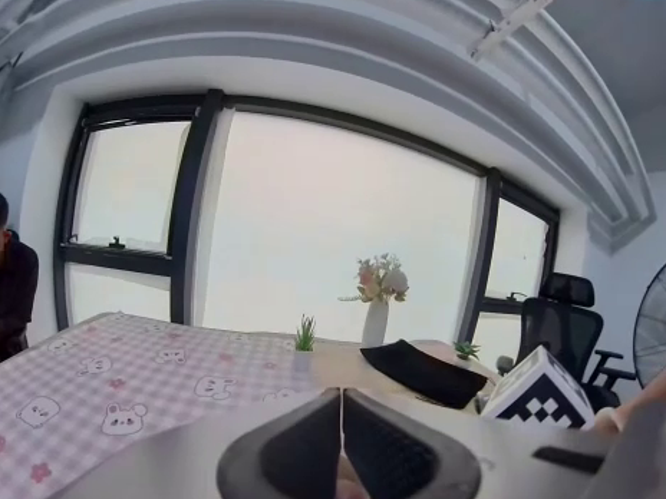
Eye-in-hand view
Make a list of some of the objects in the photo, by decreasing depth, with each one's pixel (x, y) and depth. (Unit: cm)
- white flower vase: [373, 333], 68.9 cm
- small green potted plant: [465, 350], 64.7 cm
- small green potted plant: [305, 339], 56.6 cm
- black cloth: [451, 386], 52.0 cm

